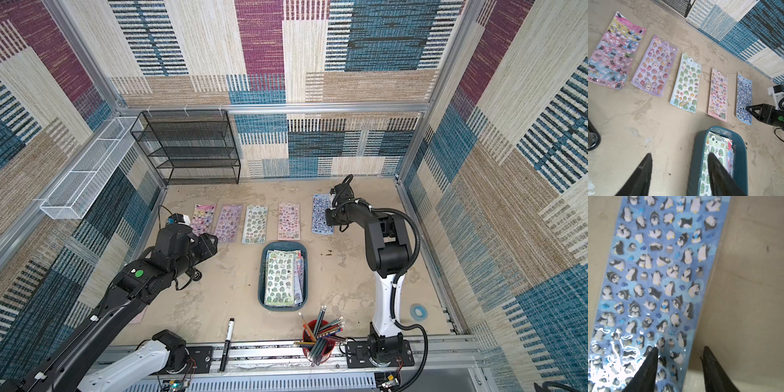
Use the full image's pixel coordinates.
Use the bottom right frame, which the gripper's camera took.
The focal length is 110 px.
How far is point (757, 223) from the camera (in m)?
0.094
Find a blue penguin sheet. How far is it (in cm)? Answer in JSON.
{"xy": [657, 272], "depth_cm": 9.9}
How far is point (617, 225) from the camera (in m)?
0.107
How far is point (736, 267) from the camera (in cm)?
9.6
